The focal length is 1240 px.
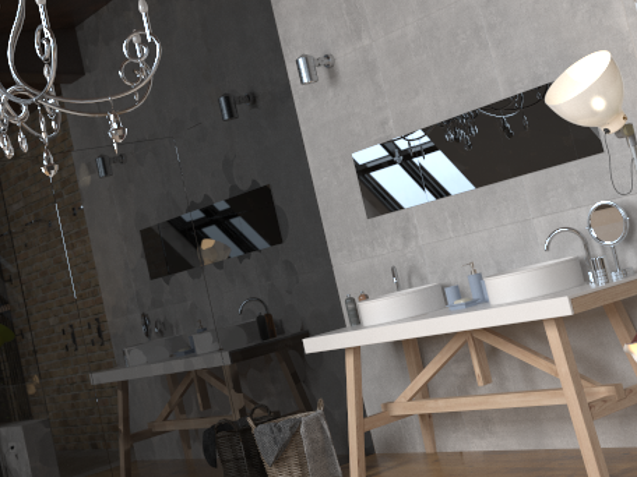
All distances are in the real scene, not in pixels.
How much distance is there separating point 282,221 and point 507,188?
1.65m

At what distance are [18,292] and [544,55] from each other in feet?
9.28

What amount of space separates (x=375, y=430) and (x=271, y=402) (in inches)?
26.8

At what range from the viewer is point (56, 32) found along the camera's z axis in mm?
6583

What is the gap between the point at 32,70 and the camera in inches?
255

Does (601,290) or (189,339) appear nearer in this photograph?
(601,290)

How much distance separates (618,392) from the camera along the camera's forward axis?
5275mm

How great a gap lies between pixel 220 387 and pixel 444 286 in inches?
52.8

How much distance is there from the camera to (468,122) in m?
6.11

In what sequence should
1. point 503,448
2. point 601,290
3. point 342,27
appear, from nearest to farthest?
1. point 601,290
2. point 503,448
3. point 342,27

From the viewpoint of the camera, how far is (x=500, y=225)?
19.9 feet

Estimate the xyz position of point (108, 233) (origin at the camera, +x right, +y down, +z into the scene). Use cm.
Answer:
(-110, -3, 658)

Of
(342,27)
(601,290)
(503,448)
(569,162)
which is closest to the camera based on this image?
(601,290)

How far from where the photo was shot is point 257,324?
22.9 feet

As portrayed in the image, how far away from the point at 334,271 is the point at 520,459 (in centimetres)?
179

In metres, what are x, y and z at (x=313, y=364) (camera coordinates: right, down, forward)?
(-0.02, 0.71, 7.15)

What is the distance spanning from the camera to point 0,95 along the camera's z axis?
17.1ft

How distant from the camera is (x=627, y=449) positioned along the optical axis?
18.3 ft

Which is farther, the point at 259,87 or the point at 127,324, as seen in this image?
the point at 259,87

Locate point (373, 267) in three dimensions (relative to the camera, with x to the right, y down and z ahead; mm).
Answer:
(311, 158, 6983)

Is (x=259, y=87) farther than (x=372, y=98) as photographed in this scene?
Yes

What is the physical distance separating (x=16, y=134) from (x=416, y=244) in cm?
216

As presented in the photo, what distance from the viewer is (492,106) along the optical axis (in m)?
5.95
